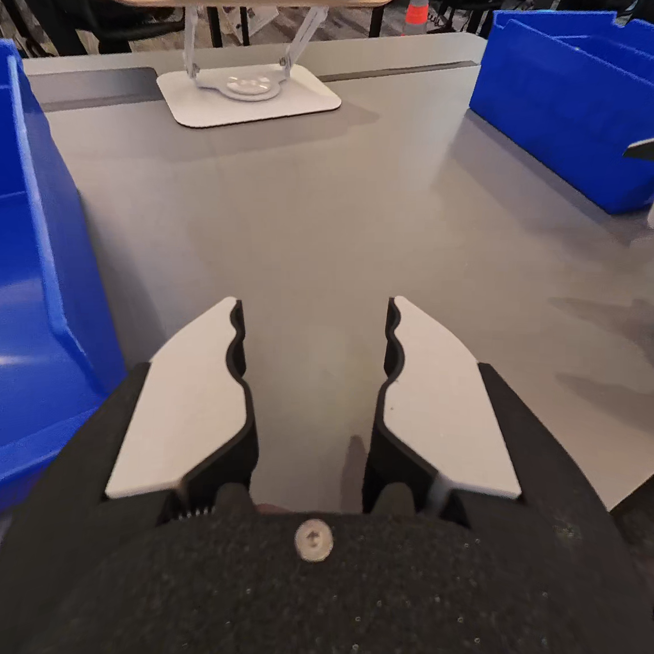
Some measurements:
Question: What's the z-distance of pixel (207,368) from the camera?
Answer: 0.087 meters from the camera.

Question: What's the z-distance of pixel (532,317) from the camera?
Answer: 0.252 meters from the camera.

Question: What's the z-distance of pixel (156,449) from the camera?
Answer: 0.066 meters from the camera.

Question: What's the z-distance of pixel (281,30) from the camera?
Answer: 2.807 meters from the camera.

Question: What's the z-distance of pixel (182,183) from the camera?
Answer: 0.307 meters from the camera.

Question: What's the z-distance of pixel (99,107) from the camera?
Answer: 0.377 meters from the camera.

